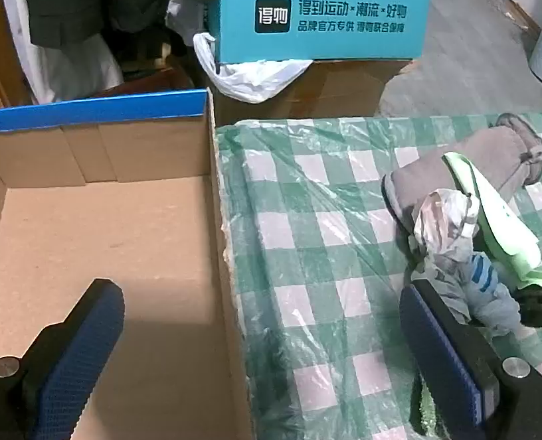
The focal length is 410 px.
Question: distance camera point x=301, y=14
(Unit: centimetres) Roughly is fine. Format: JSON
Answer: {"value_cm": 52}

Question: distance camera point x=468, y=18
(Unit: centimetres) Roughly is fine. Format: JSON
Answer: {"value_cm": 135}

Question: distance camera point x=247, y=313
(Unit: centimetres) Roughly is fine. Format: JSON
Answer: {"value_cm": 32}

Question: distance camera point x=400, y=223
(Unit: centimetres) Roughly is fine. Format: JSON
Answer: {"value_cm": 40}

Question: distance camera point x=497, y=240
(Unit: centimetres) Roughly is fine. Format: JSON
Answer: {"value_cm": 36}

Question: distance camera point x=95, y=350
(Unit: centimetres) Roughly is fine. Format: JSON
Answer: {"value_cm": 9}

